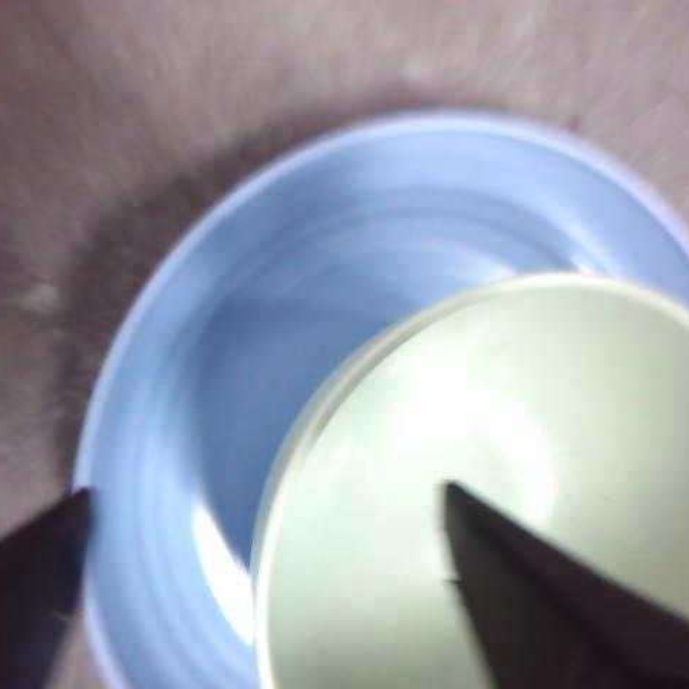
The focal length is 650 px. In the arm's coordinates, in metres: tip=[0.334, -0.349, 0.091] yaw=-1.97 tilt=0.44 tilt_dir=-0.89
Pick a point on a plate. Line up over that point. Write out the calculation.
Plate: at (218, 330)
Where the gripper would land: (266, 492)
Offset right in the picture: about -0.003 m
Offset up in the picture: about 0.036 m
Picture right, in the arm's axes = (cos(yaw), sin(yaw)) = (cos(-1.97), sin(-1.97)) = (-0.389, -0.921)
Picture up, in the arm's axes = (-sin(yaw), cos(yaw)) = (0.921, -0.389)
Move = offset right * picture right + offset up * picture up = -0.003 * (-0.389, -0.921) + 0.036 * (0.921, -0.389) = (0.034, -0.011) m
Target = tip + move = (0.334, -0.349) + (0.034, -0.011) = (0.368, -0.360) m
Distance to move = sqrt(0.034^2 + (-0.011)^2) = 0.036 m
Lined up already (within 0.02 m)? 0.036 >= 0.02, so no
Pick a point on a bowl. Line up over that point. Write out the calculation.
Bowl: at (547, 432)
Where the gripper would land: (266, 492)
Offset right in the picture: about 0.095 m
Offset up in the picture: about 0.005 m
Picture right, in the arm's axes = (cos(yaw), sin(yaw)) = (cos(-1.97), sin(-1.97)) = (-0.389, -0.921)
Picture up, in the arm's axes = (-sin(yaw), cos(yaw)) = (0.921, -0.389)
Move = offset right * picture right + offset up * picture up = 0.095 * (-0.389, -0.921) + 0.005 * (0.921, -0.389) = (-0.032, -0.089) m
Target = tip + move = (0.334, -0.349) + (-0.032, -0.089) = (0.302, -0.438) m
Distance to move = sqrt((-0.032)^2 + (-0.089)^2) = 0.095 m
Lined up already (within 0.02 m)? 0.095 >= 0.02, so no
